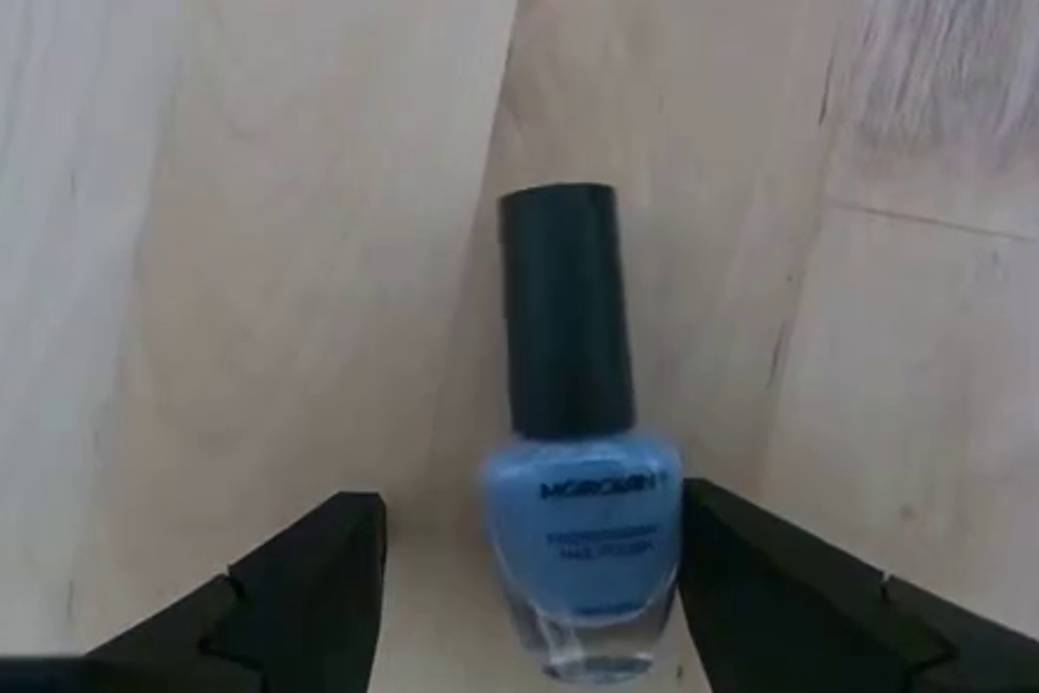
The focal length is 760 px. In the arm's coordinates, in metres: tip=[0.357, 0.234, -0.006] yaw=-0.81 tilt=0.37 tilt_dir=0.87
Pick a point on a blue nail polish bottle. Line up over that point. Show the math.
Blue nail polish bottle: pixel (581, 506)
Spot straight below the gripper: (528, 505)
Offset right in the picture ≈ 0.005 m
Offset up in the picture ≈ 0.002 m
Picture right, in the arm's axes = (cos(yaw), sin(yaw)) = (cos(-0.81), sin(-0.81)) = (0.689, -0.724)
Picture up, in the arm's axes = (-sin(yaw), cos(yaw)) = (0.724, 0.689)
Move = offset right · picture right + offset up · picture up = 0.005 · (0.689, -0.724) + 0.002 · (0.724, 0.689) = (0.005, -0.002) m
Target = tip + move = (0.357, 0.234) + (0.005, -0.002) = (0.362, 0.232) m
Length of the move = √(0.005² + (-0.002)²) = 0.005 m
Lined up before the move (within 0.02 m)? 0.005 < 0.02, so yes
